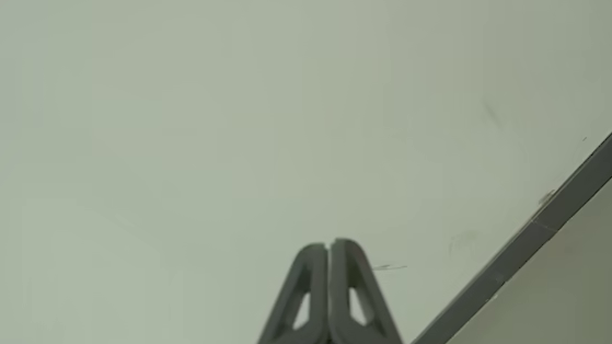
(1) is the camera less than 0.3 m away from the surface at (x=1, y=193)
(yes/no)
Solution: No
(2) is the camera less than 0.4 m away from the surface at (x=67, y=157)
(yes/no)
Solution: No
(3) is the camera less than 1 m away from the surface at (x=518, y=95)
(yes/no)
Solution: Yes
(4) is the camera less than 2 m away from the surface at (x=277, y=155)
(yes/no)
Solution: Yes
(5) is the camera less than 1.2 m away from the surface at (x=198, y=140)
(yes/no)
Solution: Yes
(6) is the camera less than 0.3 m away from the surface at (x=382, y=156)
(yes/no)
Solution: No
